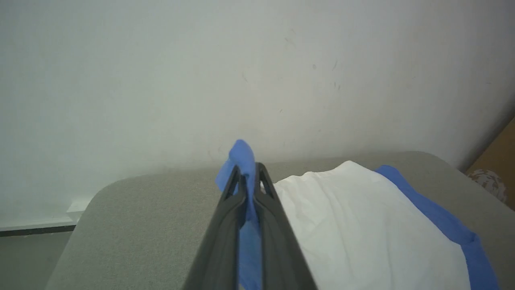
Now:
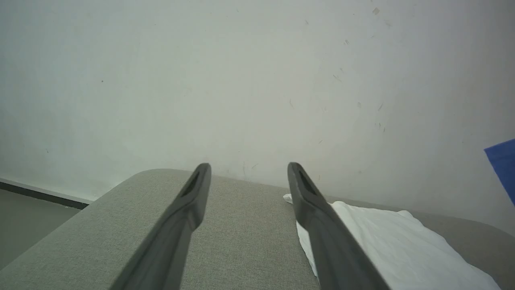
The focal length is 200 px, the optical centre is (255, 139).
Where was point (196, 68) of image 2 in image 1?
[115, 57]
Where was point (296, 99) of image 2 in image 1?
[248, 74]
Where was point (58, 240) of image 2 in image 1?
out of view
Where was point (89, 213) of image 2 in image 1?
[63, 274]
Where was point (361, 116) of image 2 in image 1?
[316, 79]
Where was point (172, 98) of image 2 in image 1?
[98, 100]
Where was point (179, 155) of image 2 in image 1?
[133, 158]
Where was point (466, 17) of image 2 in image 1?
out of view
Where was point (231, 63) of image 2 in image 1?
[160, 43]
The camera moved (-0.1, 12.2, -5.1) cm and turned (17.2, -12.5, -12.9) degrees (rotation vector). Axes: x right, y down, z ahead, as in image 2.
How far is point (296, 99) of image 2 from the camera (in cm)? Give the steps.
In image 1: (248, 74)
Lens distortion: small
Corrected for the turn = (248, 74) rotated by (-17.2, 12.5, 12.9) degrees = (299, 140)
Shift in y = 140 - 99 = 41 px
Pixels from centre = 140 - 139 = 1 px
Depth = (focal length · move down - pixels from centre · move ahead) / shift = (200 · 12.2 - 1 · (-5.1)) / 41 = (2440 - (-5.1)) / 41 = 2445.1 / 41 = 59.6 cm
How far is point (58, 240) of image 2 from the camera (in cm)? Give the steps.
In image 1: out of view, so can't triangulate
Depth by eye ≈ 31.8 cm
